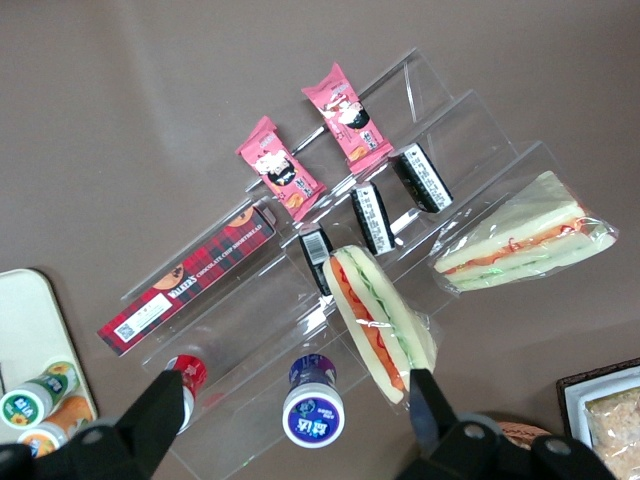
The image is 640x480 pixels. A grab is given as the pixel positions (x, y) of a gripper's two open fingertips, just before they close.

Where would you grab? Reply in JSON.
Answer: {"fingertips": [[399, 191], [437, 166]]}

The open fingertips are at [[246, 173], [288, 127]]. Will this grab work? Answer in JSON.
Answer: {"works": true}

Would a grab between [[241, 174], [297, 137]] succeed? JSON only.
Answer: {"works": true}

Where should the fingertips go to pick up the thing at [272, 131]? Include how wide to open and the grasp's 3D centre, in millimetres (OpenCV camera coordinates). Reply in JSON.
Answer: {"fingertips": [[253, 177], [295, 147]], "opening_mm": 66, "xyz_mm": [-64, -100, 492]}

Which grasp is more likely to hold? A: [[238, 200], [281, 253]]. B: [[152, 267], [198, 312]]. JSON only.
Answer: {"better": "B", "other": "off_balance"}

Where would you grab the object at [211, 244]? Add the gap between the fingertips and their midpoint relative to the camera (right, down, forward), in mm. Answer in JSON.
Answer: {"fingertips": [[175, 257], [209, 296]], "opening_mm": 63, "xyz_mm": [-159, 44, 466]}

